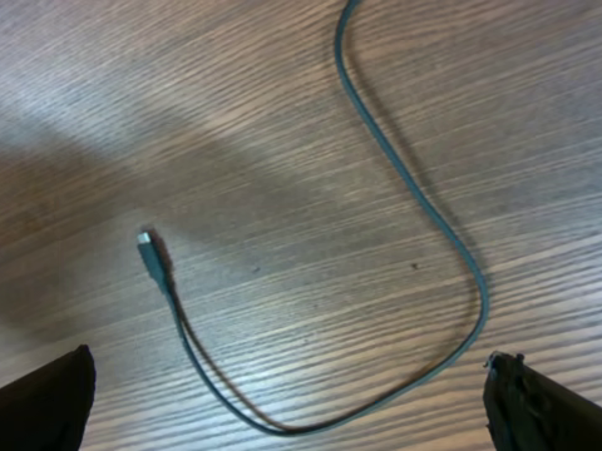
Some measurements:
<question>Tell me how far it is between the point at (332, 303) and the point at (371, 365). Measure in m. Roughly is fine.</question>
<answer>The segment joining the point at (332, 303) and the point at (371, 365) has a length of 0.05 m.</answer>
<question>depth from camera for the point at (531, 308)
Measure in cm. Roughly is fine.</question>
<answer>Measured from the camera, the point at (531, 308) is 22 cm away.</answer>
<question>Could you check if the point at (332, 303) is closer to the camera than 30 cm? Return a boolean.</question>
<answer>True</answer>
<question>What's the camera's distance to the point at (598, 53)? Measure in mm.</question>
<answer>The distance between the lens and the point at (598, 53) is 186 mm.</answer>
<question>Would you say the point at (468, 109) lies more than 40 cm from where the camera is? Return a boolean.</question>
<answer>False</answer>
